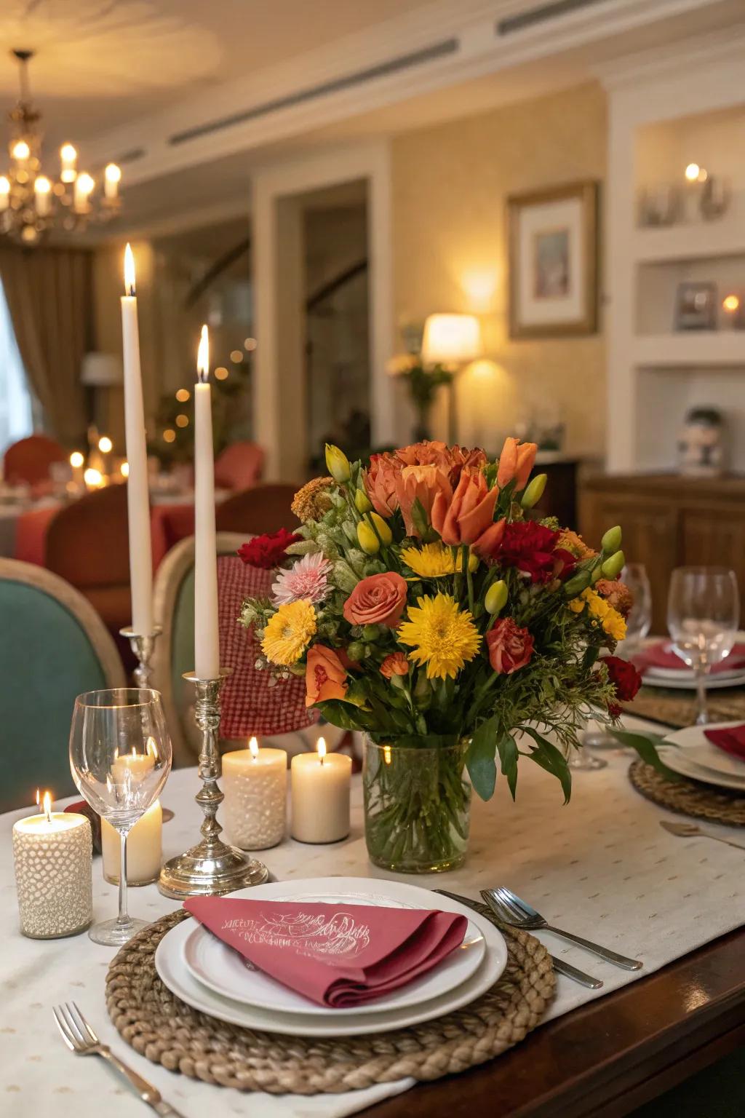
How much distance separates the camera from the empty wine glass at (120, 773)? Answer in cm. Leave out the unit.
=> 153.9
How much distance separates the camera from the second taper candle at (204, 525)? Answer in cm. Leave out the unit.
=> 162.2
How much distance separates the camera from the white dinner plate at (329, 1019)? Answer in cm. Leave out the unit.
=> 137.9
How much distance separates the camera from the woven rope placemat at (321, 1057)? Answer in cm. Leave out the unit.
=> 135.3
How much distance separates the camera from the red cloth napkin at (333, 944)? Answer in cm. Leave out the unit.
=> 145.4
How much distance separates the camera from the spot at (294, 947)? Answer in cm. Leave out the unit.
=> 144.6
